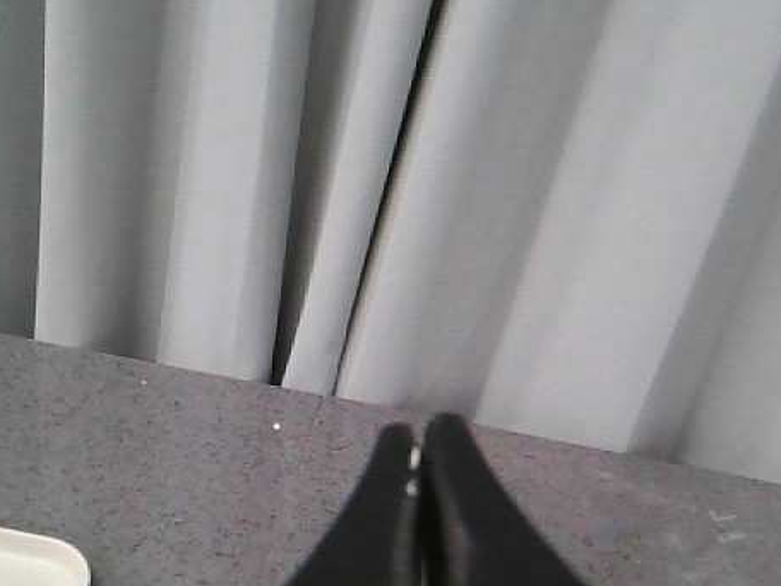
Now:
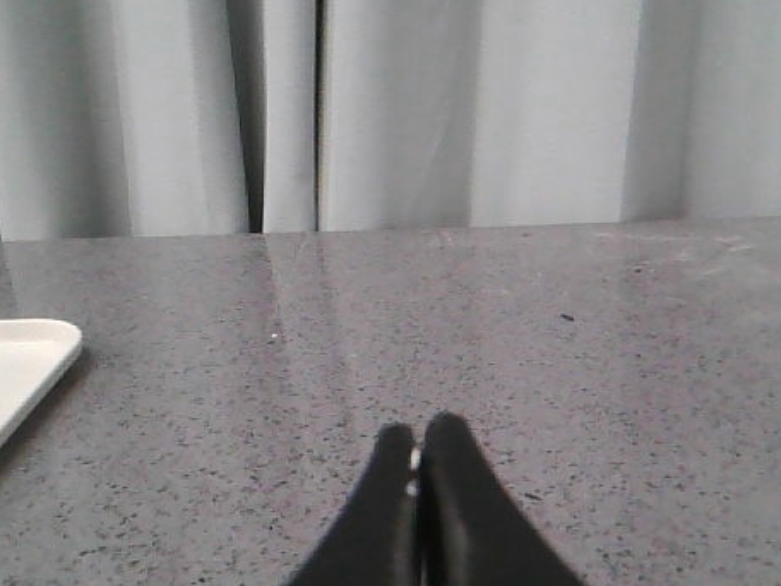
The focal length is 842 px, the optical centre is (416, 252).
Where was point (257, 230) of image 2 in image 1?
[277, 384]
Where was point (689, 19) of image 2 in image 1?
[741, 282]
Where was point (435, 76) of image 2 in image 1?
[481, 277]
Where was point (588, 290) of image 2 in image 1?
hidden
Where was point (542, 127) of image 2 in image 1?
[572, 348]
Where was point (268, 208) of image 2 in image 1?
[291, 368]
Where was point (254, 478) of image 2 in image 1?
out of view
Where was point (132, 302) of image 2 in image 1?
[143, 495]
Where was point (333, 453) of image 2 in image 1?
out of view
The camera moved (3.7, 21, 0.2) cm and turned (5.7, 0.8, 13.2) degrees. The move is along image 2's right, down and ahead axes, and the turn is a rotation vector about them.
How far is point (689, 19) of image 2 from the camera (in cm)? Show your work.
Match in image 1: (741, 282)
Lens distortion: small
Without the rotation = (741, 282) rotated by (-5.7, -0.8, -13.2) degrees = (737, 291)
Disparity in y = 291 − 19 = 272 px
Pixels from centre = 291 − 252 = 39 px
Depth = (focal length × move down − pixels from centre × move ahead) ÷ disparity = (842 × 21 − 39 × 0.2) ÷ 272 = (17682 − 7.8) ÷ 272 = 17674.2 ÷ 272 = 65.0 cm
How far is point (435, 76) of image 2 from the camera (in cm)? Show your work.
Match in image 1: (481, 277)
Lens distortion: small
Without the rotation = (481, 277) rotated by (-5.7, -0.8, -13.2) degrees = (483, 346)
Disparity in y = 346 − 76 = 270 px
Pixels from centre = 346 − 252 = 94 px
Depth = (focal length × move down − pixels from centre × move ahead) ÷ disparity = (842 × 21 − 94 × 0.2) ÷ 270 = (17682 − 18.8) ÷ 270 = 17663.2 ÷ 270 = 65.4 cm
